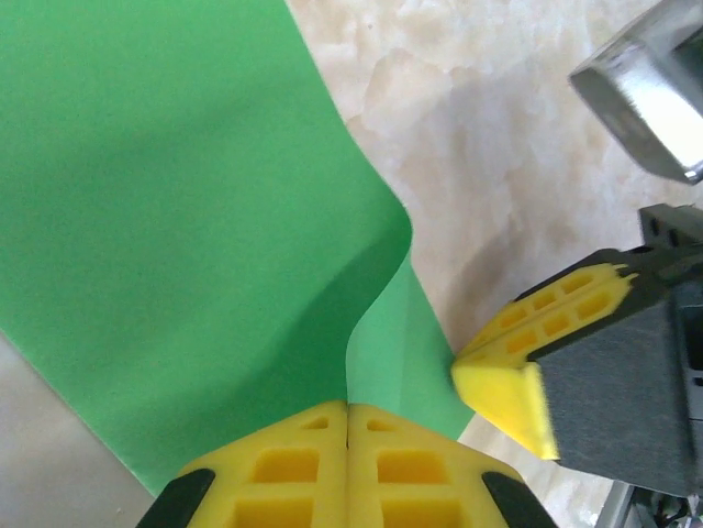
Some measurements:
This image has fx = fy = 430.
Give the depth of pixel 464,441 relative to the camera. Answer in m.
0.162 meters
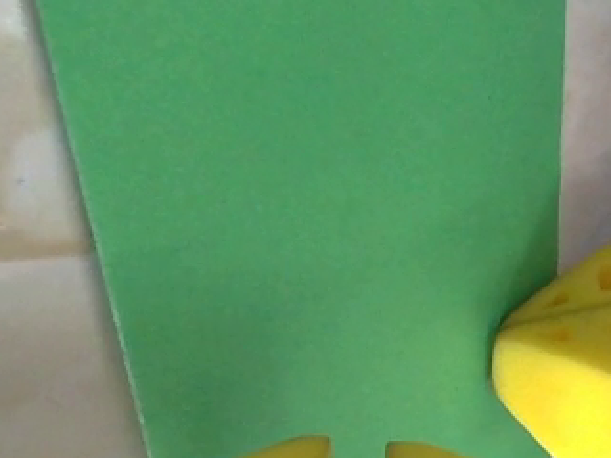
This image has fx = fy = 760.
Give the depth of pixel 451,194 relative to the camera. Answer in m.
0.128 meters
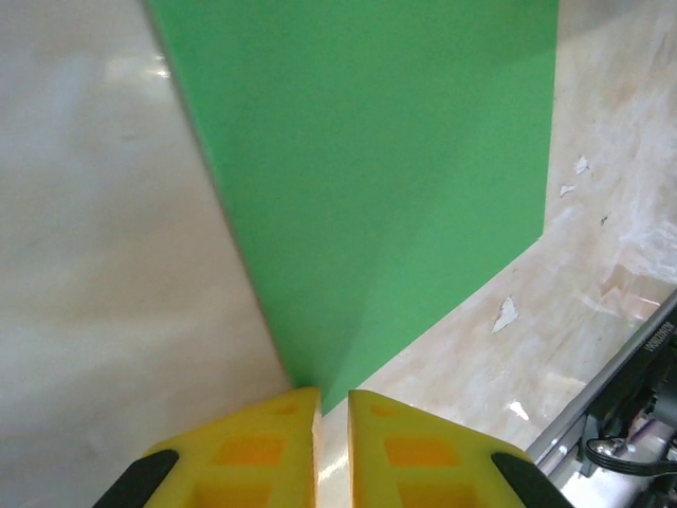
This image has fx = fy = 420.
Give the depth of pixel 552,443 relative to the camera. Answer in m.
0.227 meters
